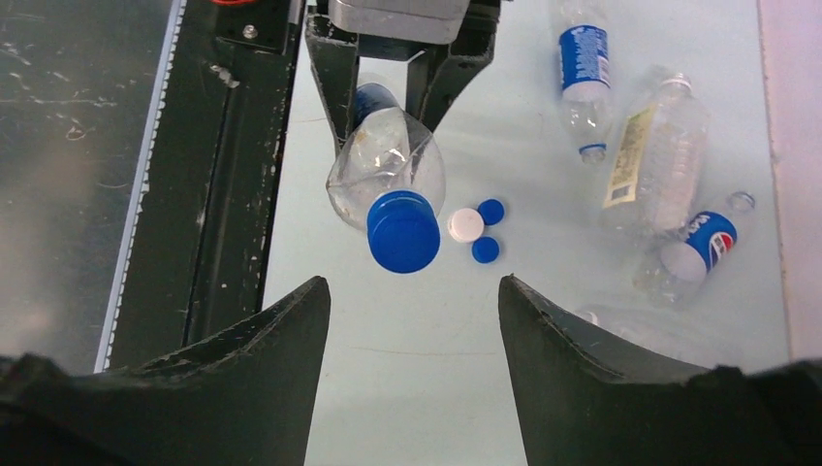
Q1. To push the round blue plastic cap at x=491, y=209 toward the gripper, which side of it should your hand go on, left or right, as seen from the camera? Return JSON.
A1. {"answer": "right"}

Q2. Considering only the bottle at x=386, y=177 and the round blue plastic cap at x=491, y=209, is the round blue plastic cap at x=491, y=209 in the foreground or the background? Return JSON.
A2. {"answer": "the background"}

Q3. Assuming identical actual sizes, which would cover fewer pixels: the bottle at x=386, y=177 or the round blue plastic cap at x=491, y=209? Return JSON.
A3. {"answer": "the round blue plastic cap"}

